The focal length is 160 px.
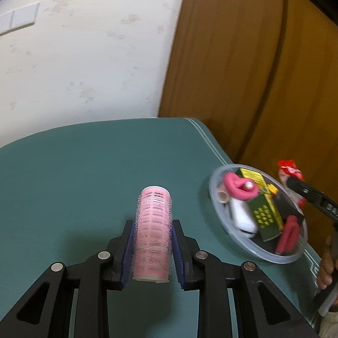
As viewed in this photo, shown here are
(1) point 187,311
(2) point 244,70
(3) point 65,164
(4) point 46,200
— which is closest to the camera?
(1) point 187,311

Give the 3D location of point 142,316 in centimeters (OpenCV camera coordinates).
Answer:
(-2.5, 16.2, 11.9)

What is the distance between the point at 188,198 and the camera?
275mm

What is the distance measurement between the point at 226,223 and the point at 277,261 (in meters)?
0.103

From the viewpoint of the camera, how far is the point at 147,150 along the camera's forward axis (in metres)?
0.315

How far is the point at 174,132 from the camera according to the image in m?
0.379

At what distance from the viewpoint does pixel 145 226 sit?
10.2 centimetres

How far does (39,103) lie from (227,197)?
597mm

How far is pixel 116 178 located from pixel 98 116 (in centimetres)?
40.3

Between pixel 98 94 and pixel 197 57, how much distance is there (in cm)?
35.9

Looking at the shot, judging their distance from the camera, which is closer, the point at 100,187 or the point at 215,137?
the point at 100,187

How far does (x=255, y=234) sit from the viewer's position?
207 millimetres

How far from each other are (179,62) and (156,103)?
222 millimetres

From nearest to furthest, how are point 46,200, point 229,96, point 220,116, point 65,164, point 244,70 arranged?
point 46,200 → point 65,164 → point 244,70 → point 229,96 → point 220,116

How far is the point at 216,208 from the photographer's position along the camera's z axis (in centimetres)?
21.6

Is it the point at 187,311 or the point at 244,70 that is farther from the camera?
the point at 244,70

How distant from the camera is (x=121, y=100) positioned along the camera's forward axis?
0.558 m

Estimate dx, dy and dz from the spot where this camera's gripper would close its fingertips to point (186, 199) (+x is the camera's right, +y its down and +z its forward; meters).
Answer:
(0.043, 0.007, 0.145)

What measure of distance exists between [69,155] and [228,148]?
1.268 ft

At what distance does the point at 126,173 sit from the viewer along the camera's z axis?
26.9cm

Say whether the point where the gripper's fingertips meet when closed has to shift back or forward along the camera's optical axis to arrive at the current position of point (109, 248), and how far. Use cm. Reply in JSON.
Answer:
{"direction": "back", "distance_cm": 4.7}

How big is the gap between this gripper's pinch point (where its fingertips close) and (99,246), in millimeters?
102

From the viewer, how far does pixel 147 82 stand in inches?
22.37

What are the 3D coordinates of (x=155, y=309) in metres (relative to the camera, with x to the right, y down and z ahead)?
(-0.010, 0.158, 0.129)

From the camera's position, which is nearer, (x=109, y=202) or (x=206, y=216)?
(x=109, y=202)

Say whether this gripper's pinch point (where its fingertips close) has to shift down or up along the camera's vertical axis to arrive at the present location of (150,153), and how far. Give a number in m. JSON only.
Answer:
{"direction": "up", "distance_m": 0.075}

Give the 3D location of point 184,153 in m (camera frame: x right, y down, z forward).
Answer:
(0.034, -0.034, 0.346)
